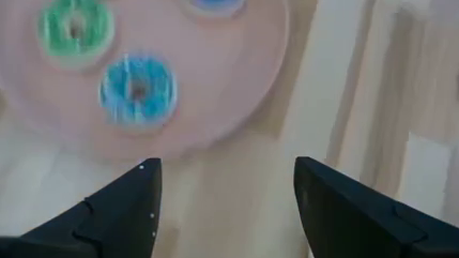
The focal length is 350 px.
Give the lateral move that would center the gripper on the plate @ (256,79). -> right: 2.6cm
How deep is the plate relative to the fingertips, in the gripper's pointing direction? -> approximately 12.2cm
